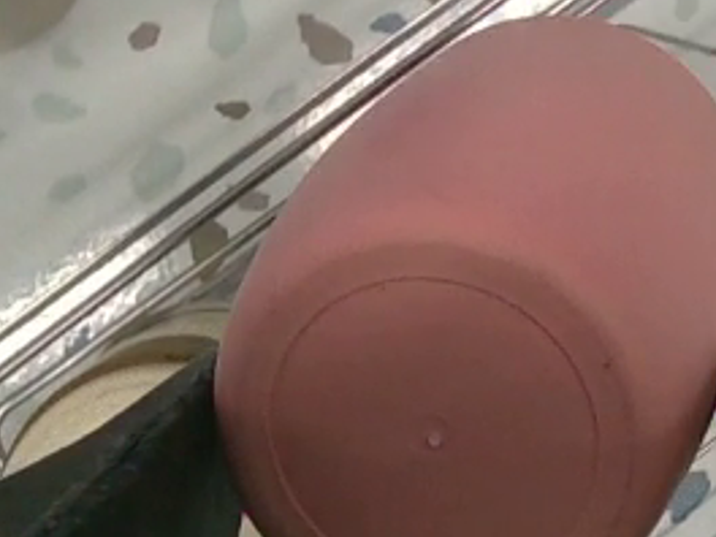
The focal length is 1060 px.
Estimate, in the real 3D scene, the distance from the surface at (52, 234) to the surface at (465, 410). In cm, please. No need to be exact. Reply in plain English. The Euclidean distance from the surface at (52, 234) to the surface at (465, 410) measures 25 centimeters.
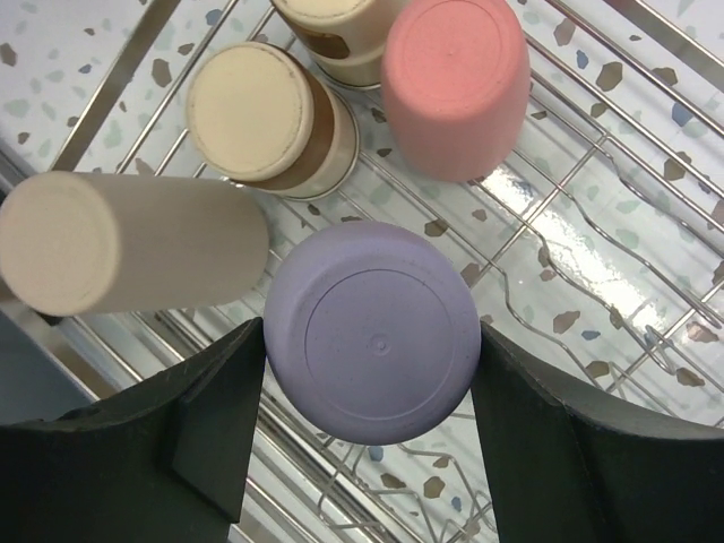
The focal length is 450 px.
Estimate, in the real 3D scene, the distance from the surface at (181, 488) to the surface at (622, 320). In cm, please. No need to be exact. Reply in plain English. The Euclidean distance from the surface at (181, 488) to the surface at (622, 320) measures 30 centimeters.
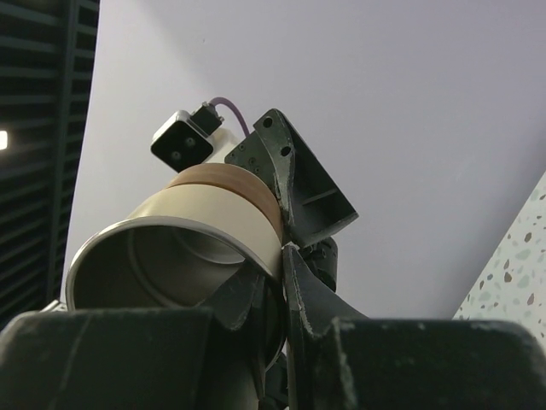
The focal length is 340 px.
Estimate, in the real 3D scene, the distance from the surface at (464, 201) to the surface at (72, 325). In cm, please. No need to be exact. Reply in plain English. The Euclidean distance from the surface at (464, 201) to the surface at (72, 325) measures 77 centimeters.
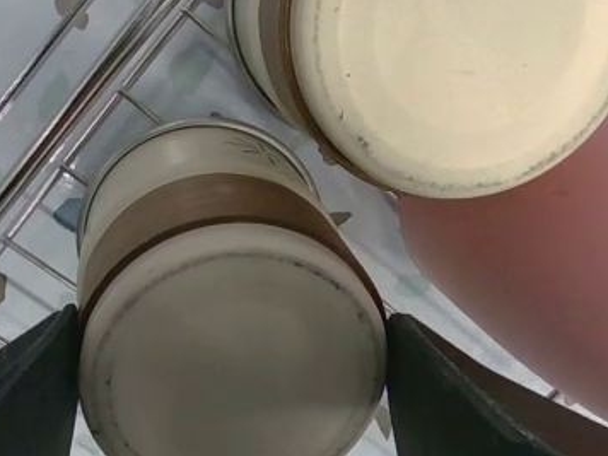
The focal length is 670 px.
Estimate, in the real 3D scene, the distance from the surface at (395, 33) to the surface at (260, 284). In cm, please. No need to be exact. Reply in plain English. The Euclidean distance from the surface at (395, 33) to the surface at (260, 284) measures 5 centimeters.
